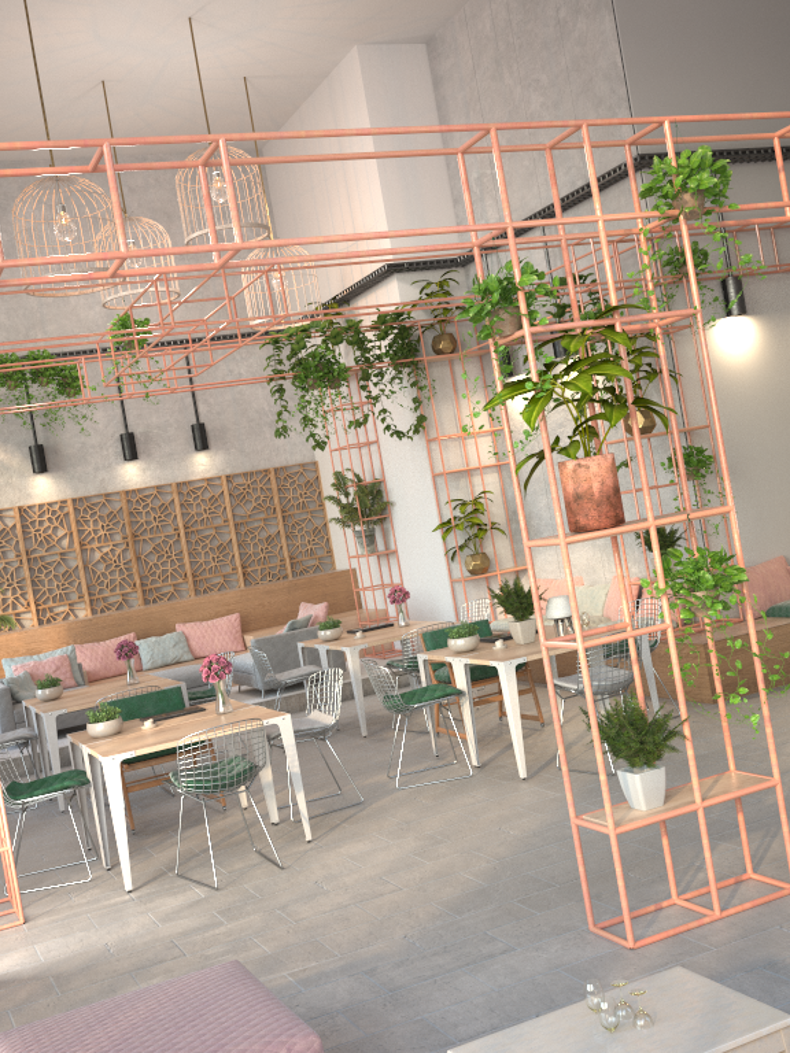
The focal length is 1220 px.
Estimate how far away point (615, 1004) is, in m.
3.431
